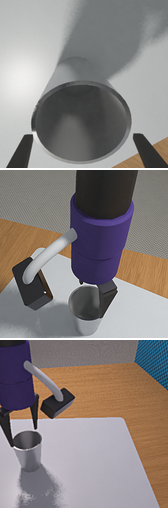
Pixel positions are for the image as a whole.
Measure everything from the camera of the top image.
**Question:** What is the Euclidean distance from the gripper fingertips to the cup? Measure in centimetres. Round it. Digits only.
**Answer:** 6

